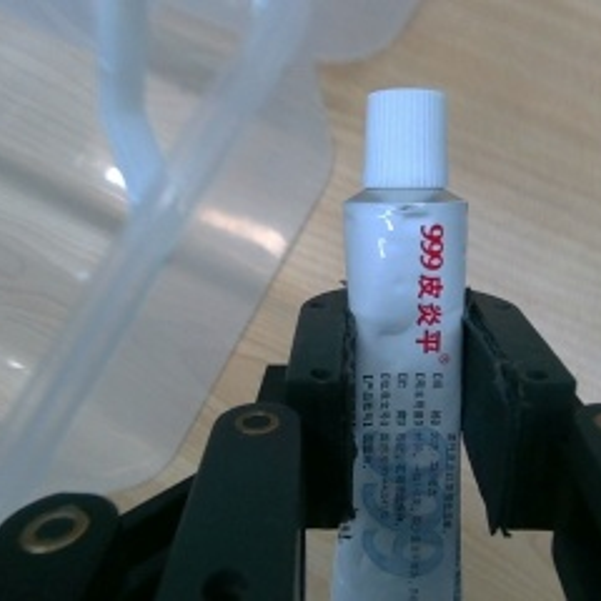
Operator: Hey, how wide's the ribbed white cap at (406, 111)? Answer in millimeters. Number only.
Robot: 14
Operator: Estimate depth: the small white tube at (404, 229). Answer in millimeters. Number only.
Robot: 89
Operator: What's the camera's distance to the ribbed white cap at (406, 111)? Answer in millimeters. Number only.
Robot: 94
